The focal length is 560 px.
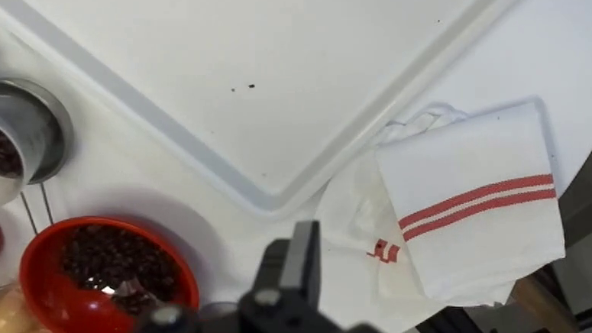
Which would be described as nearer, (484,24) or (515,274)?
(484,24)

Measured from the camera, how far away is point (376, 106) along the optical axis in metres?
0.48

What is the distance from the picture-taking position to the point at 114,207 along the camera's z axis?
0.57 meters

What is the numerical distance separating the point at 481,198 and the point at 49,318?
41.2cm

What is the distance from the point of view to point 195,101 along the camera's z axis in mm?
508

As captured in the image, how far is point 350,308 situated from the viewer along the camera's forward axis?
592mm

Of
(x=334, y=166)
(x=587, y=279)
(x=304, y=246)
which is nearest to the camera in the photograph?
(x=304, y=246)

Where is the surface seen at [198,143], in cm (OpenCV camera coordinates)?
(-8.7, -2.0, 52.3)

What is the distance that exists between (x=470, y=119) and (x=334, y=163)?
12.6cm

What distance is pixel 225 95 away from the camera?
50.3cm

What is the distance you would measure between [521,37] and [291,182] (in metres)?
0.24

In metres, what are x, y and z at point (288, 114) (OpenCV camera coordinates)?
(-0.006, -0.046, 0.504)

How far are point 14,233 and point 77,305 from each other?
94mm

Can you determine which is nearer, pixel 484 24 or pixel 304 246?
pixel 304 246

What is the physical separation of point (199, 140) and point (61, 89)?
4.81 inches

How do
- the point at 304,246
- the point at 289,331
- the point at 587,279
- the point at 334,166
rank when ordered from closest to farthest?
the point at 289,331 → the point at 304,246 → the point at 334,166 → the point at 587,279

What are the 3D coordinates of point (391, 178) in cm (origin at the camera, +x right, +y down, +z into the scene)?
(8.5, 1.1, 49.4)

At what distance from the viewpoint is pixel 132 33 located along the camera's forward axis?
0.49 meters

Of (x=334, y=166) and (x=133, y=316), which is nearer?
(x=334, y=166)

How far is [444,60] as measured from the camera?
0.45 meters

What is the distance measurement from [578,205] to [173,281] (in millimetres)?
1195

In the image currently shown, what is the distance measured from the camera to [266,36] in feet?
1.56

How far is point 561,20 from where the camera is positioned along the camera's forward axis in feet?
1.45
